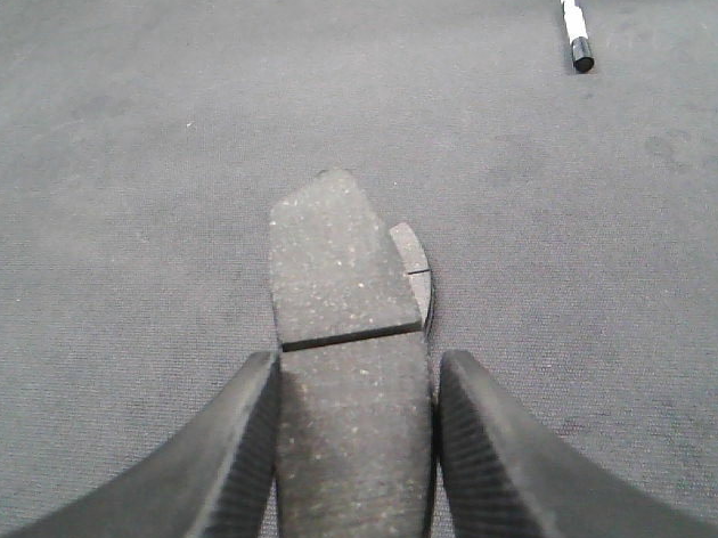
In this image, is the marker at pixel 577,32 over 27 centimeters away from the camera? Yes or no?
Yes
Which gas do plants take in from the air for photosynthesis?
Plants take in carbon dioxide for photosynthesis.
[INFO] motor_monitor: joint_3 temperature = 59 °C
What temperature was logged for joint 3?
The logged temperature for joint 3 was 59 °C.
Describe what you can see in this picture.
Two dark gripper fingers reach in from the bottom of the view, on either side of a long grey object made of blocky sections. A smaller, paler grey piece sits beside it. Part of a thin, light-coloured stick with a black end shows at the top right, and the background is plain dark grey.
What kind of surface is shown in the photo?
It is a plain, dark grey surface with a matte look.
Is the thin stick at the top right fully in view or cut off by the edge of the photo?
It is cut off by the top edge of the photo.
